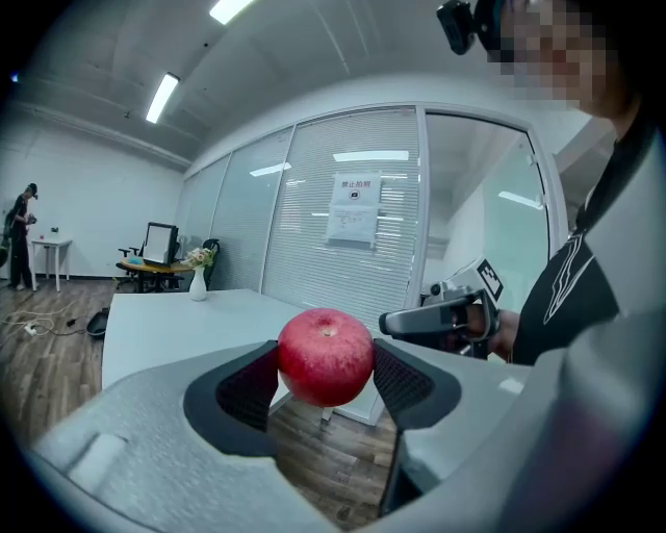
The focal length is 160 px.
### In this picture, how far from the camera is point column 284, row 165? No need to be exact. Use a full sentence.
The camera is separated from point column 284, row 165 by 127 cm.

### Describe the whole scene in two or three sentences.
This is an office-like room with a wood-look floor, white tables and a glass partition with blinds. A person in a dark top stands close by on the right, and another person in dark clothes stands near a small white table on the far left. In the foreground, a gripper is in use above the floor near the white table.

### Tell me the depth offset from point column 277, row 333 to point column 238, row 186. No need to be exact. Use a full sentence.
Point column 238, row 186 is more remote from the camera than point column 277, row 333 by 89 cm.

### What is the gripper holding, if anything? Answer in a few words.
A red apple.

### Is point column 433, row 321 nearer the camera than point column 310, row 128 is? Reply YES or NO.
YES

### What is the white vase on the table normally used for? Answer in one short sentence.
It is used for holding and displaying flowers.

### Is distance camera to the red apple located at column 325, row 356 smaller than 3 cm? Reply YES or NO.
NO

